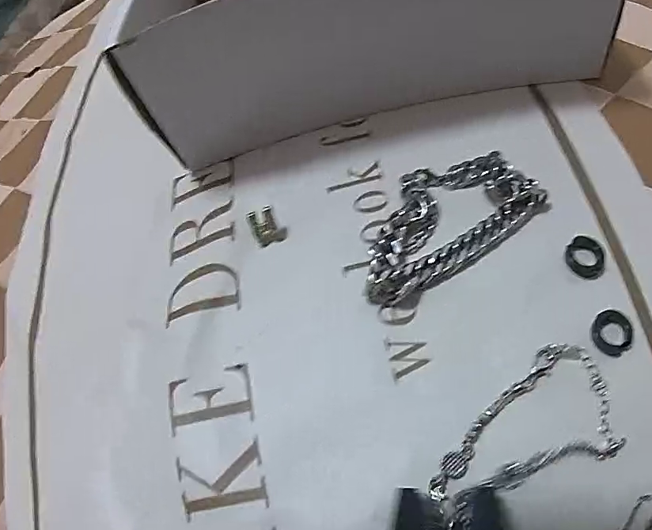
How far is the spot at pixel 300,130 from me, looking through this camera? 19.0 centimeters.
How far is the spot at pixel 390,216 from me, looking through this camera? 16.2 centimeters.
How far is the spot at pixel 482,130 from me, looking through this camera? 17.3 centimeters.
How far is the spot at pixel 573,358 from me, looking through this camera? 12.4 centimeters.
How far is the spot at pixel 118,429 from me, looking through this camera? 15.0 centimeters.
How far is the spot at pixel 360,439 from me, looking through this camera? 12.9 centimeters.
the depth at the spot at pixel 77,286? 18.6 centimeters.
Could you tell me how far apart the spot at pixel 77,286 and the spot at pixel 573,358 really are? 18.7 centimeters.
